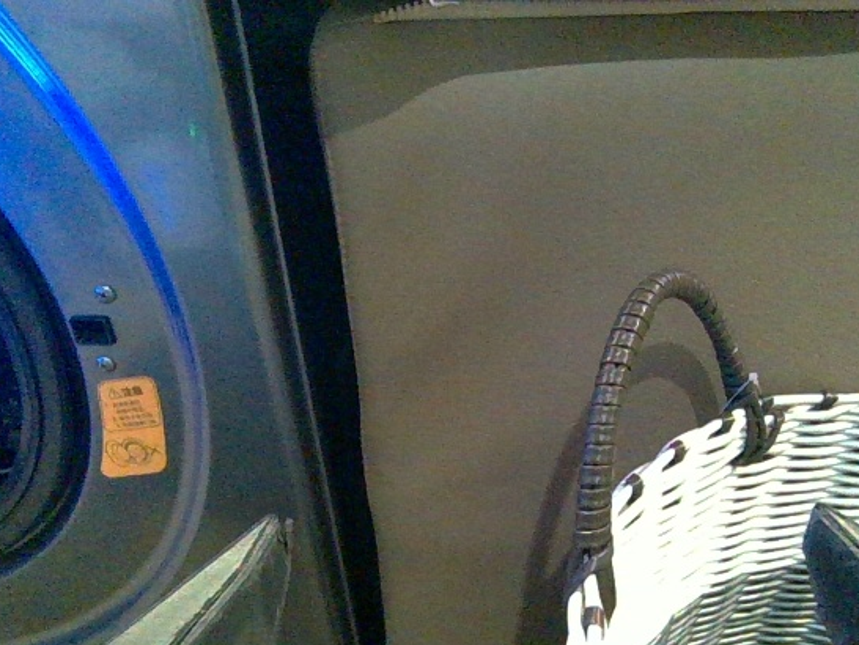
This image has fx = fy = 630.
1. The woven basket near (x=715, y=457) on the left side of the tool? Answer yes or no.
No
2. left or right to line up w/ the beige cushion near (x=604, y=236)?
Right
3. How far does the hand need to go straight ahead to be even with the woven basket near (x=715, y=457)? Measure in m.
0.156 m
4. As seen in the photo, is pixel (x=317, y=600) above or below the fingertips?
Below
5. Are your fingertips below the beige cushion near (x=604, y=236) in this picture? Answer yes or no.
Yes
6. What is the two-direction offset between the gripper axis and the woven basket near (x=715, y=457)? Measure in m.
0.099 m right / 0.102 m down
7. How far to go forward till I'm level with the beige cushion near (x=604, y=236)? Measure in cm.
20.7 cm
